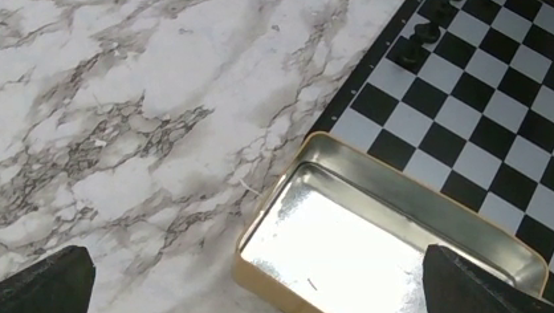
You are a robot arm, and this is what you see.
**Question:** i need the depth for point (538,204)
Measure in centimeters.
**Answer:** Looks like 44.4 centimeters.

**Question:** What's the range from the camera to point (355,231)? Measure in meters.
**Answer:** Close to 0.428 meters.

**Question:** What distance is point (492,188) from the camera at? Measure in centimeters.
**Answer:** About 44.6 centimeters from the camera.

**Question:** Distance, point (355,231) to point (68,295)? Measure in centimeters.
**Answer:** 31.8 centimeters or so.

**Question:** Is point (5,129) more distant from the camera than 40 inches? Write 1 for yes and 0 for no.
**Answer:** 0

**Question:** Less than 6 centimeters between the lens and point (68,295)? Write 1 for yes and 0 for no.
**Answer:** 0

